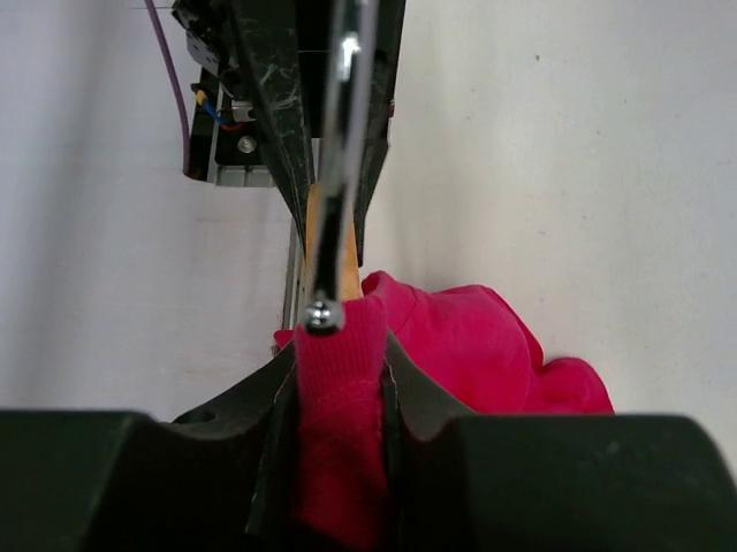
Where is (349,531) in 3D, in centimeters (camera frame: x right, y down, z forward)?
(-0.3, 4.5, 8.1)

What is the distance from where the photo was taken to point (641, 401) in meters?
0.393

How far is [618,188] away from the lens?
44.0 centimetres

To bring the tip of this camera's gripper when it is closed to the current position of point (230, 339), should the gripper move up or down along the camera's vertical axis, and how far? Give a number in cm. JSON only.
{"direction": "down", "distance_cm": 3.8}

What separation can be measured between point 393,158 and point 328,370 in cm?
40.3

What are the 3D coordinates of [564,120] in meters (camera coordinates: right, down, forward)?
(0.202, -0.168, 0.461)

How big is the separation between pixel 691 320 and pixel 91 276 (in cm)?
58.2

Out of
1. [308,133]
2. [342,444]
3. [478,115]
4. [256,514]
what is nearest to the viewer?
[256,514]

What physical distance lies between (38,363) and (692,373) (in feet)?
2.020

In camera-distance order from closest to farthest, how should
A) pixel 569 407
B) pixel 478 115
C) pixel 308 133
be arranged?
pixel 308 133
pixel 569 407
pixel 478 115

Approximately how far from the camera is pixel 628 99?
462 mm

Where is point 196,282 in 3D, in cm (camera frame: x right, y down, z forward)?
(-17.1, -0.1, 44.7)

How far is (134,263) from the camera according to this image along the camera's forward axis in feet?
1.500

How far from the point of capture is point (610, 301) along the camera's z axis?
0.415 m

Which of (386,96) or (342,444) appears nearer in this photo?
(342,444)

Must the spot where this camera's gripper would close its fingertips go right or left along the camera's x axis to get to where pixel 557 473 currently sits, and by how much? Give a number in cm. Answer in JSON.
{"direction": "right", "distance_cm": 2.0}

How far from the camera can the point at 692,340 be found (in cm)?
40.2

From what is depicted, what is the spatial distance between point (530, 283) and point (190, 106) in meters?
0.409

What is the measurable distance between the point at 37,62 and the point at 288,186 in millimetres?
546

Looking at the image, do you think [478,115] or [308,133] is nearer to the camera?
[308,133]

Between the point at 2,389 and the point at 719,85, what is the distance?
782mm

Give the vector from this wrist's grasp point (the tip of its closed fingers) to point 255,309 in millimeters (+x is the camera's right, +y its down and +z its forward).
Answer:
(-103, 9, 286)

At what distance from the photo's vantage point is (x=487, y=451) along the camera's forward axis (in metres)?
0.033

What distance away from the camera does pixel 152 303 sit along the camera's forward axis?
44.6 centimetres

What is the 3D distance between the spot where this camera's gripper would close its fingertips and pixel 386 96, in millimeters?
93

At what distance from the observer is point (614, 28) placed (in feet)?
1.584

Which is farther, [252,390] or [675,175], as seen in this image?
[675,175]
